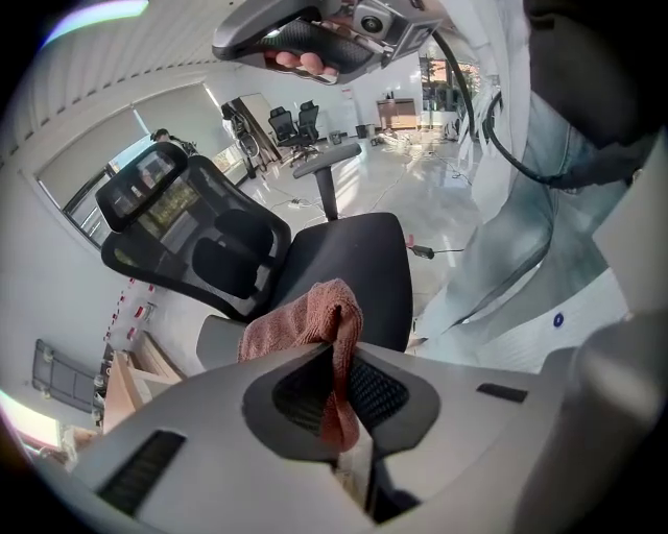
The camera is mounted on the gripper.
Tell me how far into the scene the spot at pixel (363, 224) sits, measured from the camera.

0.570 metres.

Depth to the spot at pixel (468, 225), please.

1.014 metres.

Is distance camera to the spot at pixel (239, 256) smaller than 0.89 metres?

Yes.

What's the distance from my viewpoint to the spot at pixel (189, 238)?

0.393 metres.

